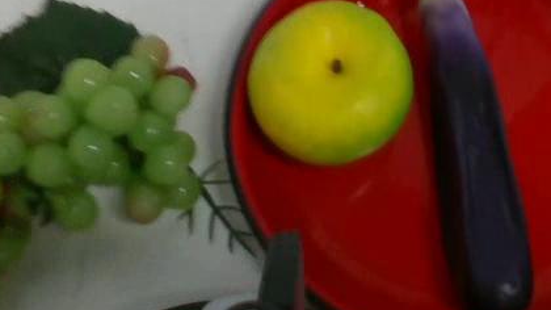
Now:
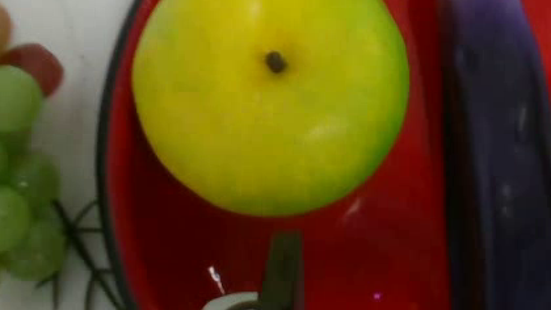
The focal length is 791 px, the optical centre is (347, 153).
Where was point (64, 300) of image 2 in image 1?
[196, 226]
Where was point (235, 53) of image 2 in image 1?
[314, 60]
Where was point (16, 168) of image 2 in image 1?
[175, 137]
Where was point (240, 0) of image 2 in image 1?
[317, 31]
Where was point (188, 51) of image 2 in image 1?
[287, 60]
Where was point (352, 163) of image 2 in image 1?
[382, 124]
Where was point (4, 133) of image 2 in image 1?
[169, 115]
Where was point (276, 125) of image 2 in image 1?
[339, 100]
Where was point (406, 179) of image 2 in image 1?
[410, 151]
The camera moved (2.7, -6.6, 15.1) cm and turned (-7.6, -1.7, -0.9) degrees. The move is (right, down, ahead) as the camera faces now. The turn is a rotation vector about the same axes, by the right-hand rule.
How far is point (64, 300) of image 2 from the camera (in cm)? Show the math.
Match in image 1: (196, 226)
Lens distortion: small
With the camera's turn undone = (196, 226) rotated by (7.6, 1.7, 0.9) degrees = (220, 119)
Disparity in y = 119 − 300 = -181 px
Pixels from centre = 119 − 153 = -34 px
Depth = (focal length × move down − pixels from centre × move ahead) / disparity = (791 × (-6.6) − (-34) × 15.1) / (-181) = (-5220.6 − (-513.4)) / (-181) = -4707.2 / (-181) = 26.0 cm
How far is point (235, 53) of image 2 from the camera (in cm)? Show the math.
Match in image 1: (314, 60)
Lens distortion: small
With the camera's turn undone = (314, 60) rotated by (7.6, 1.7, 0.9) degrees = (339, -49)
Disparity in x = 339 − 235 = 104 px
Pixels from centre = 339 − 347 = -8 px
Depth = (focal length × move right − pixels from centre × move ahead) / disparity = (791 × 2.7 − (-8) × 15.1) / 104 = (2135.7 − (-120.8)) / 104 = 2256.5 / 104 = 21.7 cm
